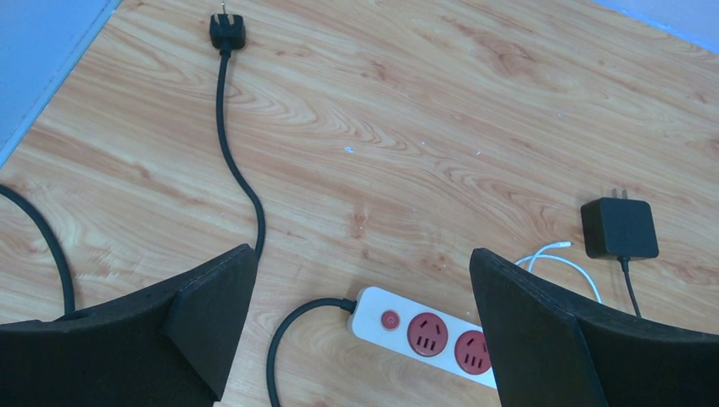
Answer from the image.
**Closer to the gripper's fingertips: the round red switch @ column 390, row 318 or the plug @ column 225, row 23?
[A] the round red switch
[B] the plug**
A

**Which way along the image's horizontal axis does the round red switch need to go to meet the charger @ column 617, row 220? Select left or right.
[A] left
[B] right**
B

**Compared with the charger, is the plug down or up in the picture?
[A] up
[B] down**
A

